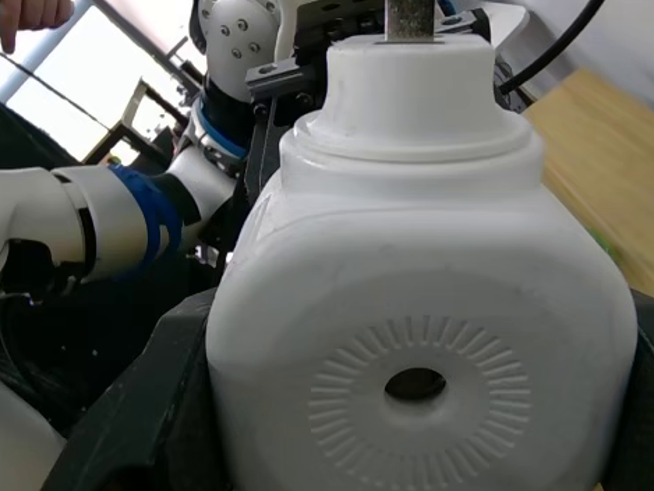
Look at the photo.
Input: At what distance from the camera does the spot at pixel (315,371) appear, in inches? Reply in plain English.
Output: The spot at pixel (315,371) appears at a camera distance of 2.8 inches.
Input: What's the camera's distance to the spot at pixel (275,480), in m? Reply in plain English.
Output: Along the camera's viewing axis, the spot at pixel (275,480) is 0.078 metres out.
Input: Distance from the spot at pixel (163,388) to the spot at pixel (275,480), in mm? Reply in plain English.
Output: The spot at pixel (163,388) lies at a distance from the spot at pixel (275,480) of about 22 millimetres.
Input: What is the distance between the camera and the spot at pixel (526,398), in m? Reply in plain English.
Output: The depth of the spot at pixel (526,398) is 0.071 metres.
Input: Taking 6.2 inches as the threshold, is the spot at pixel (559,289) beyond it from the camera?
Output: No.
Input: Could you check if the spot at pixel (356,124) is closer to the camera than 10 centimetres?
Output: Yes.
